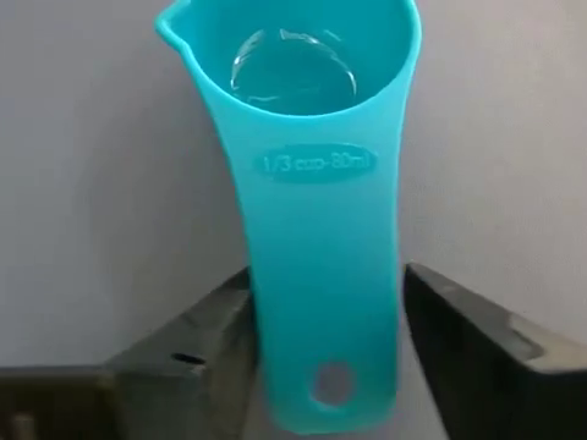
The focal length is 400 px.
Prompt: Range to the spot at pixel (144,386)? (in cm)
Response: 4.3 cm

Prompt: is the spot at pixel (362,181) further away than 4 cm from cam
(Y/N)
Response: Y

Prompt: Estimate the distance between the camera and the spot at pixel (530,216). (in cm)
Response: 12.1 cm

